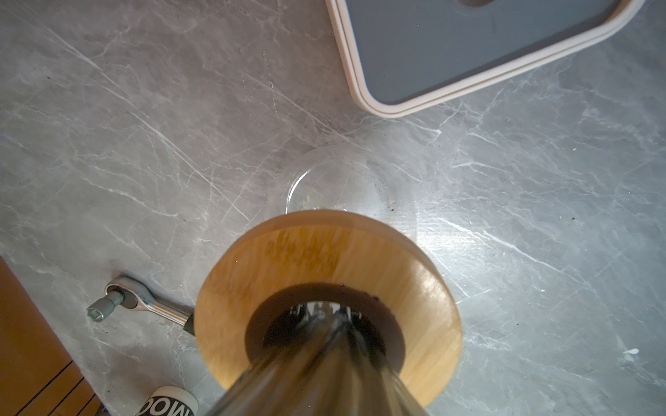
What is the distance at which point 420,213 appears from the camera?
19.7cm

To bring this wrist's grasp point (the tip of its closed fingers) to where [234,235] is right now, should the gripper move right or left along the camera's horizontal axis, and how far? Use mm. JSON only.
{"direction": "left", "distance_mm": 83}

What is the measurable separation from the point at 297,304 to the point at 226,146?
0.15 metres

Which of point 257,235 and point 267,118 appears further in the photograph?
point 267,118

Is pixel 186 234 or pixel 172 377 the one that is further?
pixel 172 377

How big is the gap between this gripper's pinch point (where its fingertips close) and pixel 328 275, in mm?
36

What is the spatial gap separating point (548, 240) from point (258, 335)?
24.4cm

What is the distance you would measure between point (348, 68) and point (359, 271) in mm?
89

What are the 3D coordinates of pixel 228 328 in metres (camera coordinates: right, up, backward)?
(-0.035, -0.042, -0.085)

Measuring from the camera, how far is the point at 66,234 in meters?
0.23

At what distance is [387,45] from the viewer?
0.349 feet

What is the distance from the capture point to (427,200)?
193 millimetres

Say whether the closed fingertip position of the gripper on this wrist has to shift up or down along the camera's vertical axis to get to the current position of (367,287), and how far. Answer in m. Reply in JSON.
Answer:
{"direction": "up", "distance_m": 0.026}

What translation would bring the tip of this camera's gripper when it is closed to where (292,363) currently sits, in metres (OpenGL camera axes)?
(-0.009, 0.006, 0.024)

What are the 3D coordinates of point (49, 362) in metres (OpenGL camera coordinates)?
(-0.383, -0.207, -0.325)

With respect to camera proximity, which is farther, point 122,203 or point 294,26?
point 122,203

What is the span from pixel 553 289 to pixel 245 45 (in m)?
0.32

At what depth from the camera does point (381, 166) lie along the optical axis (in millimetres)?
185

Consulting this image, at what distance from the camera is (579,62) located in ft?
0.50

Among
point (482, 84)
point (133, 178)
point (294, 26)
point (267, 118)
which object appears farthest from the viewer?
point (133, 178)

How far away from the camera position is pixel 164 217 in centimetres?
21.4

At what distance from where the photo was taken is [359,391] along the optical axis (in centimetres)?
6.0

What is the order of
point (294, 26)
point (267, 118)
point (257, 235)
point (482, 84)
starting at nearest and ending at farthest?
point (257, 235), point (482, 84), point (294, 26), point (267, 118)

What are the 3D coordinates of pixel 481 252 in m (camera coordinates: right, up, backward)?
(0.139, -0.040, -0.206)

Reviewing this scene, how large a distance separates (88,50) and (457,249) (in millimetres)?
324

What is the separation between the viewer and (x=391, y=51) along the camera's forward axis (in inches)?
4.21

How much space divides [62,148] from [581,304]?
48.1 centimetres
